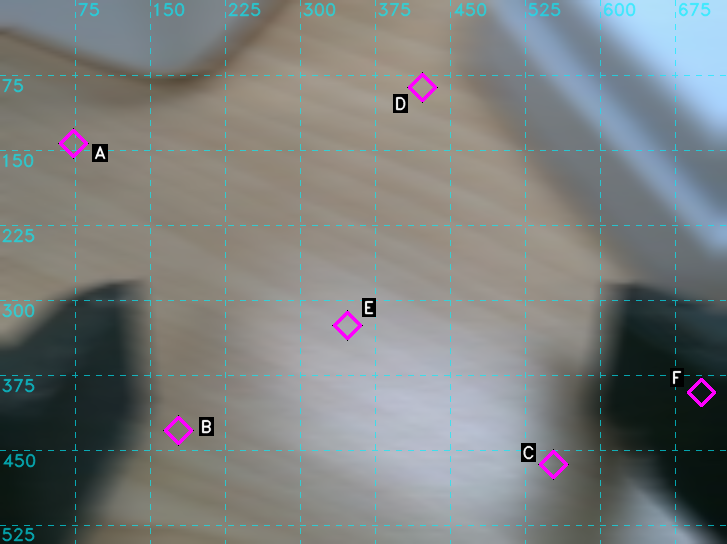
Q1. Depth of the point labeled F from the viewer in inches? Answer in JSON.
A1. {"answer_in": 3}

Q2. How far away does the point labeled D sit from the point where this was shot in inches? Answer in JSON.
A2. {"answer_in": 6}

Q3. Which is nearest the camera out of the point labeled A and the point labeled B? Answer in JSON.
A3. {"answer": "point labeled B"}

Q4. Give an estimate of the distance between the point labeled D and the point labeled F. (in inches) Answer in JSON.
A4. {"answer_in": 4}

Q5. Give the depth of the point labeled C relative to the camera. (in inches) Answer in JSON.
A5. {"answer_in": 4}

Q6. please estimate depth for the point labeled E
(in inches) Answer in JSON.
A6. {"answer_in": 4}

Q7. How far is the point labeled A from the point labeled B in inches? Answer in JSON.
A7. {"answer_in": 3}

